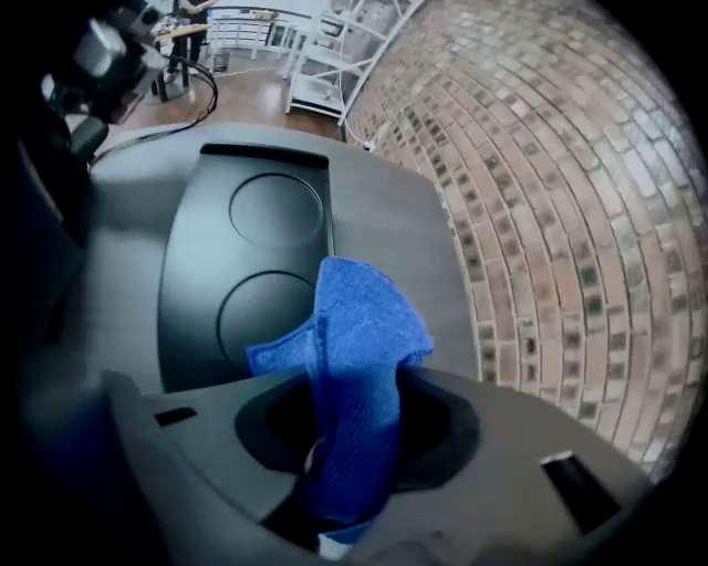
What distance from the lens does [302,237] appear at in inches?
5.32

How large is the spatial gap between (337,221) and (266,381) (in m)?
0.226

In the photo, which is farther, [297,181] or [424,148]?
[424,148]

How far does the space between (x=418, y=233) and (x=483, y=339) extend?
1.277ft

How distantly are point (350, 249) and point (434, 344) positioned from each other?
22.9cm

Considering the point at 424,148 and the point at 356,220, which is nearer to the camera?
the point at 356,220

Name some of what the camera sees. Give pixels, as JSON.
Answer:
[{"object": "blue cloth", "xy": [360, 365]}]

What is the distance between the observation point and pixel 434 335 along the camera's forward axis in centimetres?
28.7

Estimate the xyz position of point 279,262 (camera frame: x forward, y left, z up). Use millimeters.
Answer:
(122, 59, 13)

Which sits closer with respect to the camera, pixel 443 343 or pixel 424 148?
pixel 443 343

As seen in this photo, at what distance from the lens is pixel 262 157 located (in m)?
0.132

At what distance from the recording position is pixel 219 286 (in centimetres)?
9.9

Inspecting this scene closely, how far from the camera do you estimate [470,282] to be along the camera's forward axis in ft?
1.534

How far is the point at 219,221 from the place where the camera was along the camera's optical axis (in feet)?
0.349

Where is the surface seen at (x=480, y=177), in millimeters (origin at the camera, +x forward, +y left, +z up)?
(412, -402, 326)

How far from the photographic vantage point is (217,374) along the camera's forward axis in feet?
0.290

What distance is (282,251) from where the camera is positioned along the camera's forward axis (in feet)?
0.412

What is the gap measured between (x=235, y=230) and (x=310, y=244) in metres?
0.062
